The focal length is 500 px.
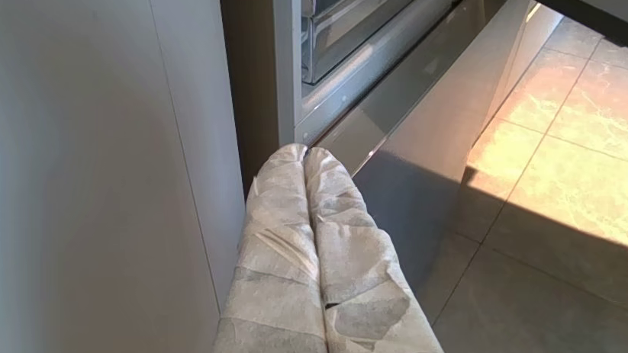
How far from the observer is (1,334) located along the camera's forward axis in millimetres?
280

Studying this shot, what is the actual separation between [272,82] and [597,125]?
1.48 meters

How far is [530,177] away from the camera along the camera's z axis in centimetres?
147.9

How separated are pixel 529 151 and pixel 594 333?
1.892ft

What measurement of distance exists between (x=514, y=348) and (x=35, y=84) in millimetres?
1136

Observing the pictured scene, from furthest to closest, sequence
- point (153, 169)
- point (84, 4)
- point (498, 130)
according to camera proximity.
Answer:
point (498, 130), point (153, 169), point (84, 4)

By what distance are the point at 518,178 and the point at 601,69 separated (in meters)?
0.63

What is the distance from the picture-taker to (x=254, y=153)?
1.661 feet

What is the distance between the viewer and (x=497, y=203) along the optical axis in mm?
1409

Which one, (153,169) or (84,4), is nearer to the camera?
(84,4)

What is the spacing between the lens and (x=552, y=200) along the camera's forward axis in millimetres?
1423

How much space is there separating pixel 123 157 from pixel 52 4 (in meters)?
0.11

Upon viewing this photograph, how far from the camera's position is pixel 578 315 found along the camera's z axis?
1189mm

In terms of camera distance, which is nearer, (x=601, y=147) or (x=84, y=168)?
(x=84, y=168)

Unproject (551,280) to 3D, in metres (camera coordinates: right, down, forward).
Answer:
(0.570, 0.253, 1.253)

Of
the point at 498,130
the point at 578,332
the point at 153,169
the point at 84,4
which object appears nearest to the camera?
the point at 84,4

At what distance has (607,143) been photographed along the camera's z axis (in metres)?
1.57

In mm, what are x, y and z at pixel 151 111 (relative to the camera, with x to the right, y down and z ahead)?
(-109, -43, 323)

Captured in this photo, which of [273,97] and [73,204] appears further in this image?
[273,97]

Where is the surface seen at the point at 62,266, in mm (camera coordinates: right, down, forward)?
(-163, 58, 302)

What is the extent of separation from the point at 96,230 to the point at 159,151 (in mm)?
70

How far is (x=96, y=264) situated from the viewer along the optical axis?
33.0 cm

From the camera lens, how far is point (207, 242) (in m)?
0.45
